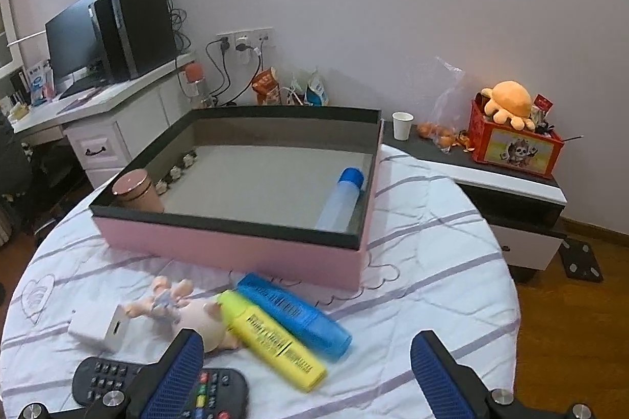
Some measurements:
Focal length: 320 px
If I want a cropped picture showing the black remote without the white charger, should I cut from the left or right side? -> Left
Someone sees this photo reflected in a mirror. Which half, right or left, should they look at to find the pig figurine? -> Right
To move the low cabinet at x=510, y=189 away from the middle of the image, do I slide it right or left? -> Right
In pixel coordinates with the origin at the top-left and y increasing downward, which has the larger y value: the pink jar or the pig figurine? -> The pig figurine
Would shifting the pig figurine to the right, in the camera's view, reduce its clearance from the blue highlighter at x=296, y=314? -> Yes
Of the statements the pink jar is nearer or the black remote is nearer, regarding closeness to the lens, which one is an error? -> The pink jar is nearer
